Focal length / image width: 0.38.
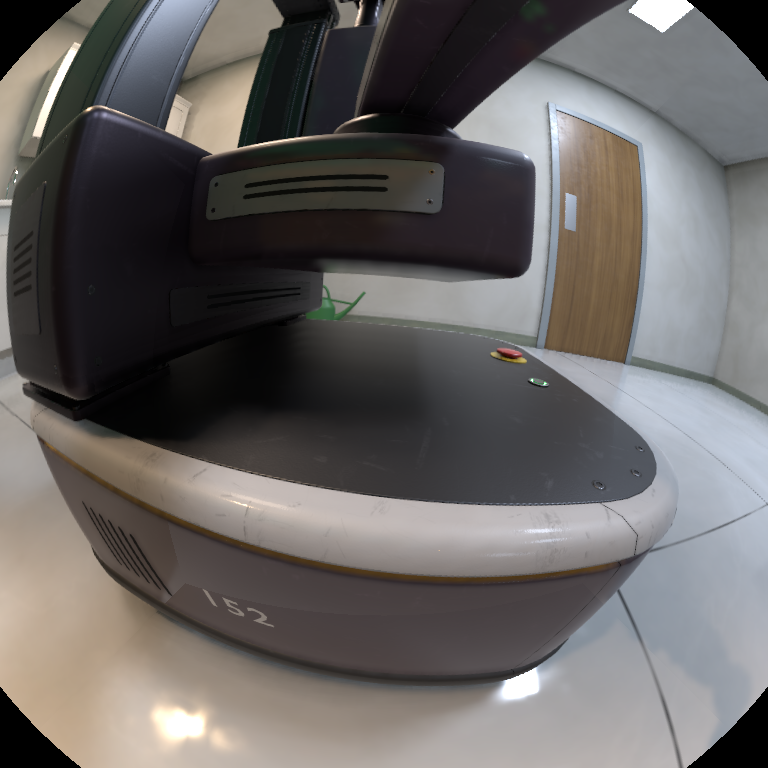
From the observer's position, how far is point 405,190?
0.143 meters

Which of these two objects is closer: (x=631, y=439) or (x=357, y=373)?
(x=631, y=439)

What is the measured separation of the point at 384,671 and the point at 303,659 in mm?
58

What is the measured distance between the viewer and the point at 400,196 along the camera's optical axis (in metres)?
0.144

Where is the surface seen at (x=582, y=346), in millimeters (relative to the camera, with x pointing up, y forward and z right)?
(296, 1952, 1568)

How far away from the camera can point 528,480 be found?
4.49 inches

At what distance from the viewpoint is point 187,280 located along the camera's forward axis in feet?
0.565

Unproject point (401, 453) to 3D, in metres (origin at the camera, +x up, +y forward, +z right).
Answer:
(-0.032, 0.131, 0.008)

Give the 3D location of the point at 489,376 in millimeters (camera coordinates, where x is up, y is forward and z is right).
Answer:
(7, 262, 98)

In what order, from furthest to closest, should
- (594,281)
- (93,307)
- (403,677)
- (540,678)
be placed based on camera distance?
(594,281) > (540,678) > (403,677) > (93,307)

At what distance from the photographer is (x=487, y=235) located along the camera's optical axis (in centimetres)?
14.8

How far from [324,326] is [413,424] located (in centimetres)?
33.3

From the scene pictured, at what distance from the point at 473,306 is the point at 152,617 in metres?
2.167

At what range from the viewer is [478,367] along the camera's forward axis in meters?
0.289

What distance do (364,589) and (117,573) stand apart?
266mm

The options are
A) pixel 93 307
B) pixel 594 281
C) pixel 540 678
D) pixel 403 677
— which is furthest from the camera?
pixel 594 281

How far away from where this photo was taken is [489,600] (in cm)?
9.1

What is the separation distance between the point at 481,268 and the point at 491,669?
0.889 ft

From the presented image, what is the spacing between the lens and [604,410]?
0.655 feet

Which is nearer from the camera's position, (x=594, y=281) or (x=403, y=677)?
(x=403, y=677)

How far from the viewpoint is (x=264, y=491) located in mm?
98

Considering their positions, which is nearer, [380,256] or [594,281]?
[380,256]
